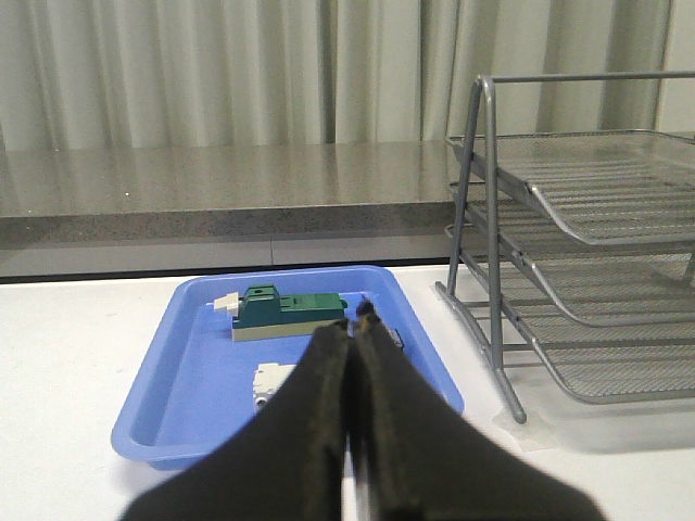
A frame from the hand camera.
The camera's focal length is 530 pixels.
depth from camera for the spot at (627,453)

405 mm.

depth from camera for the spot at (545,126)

1362 mm.

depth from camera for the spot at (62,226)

726 mm.

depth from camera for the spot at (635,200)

504 mm.

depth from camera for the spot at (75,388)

503 mm.

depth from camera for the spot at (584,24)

1270 mm.

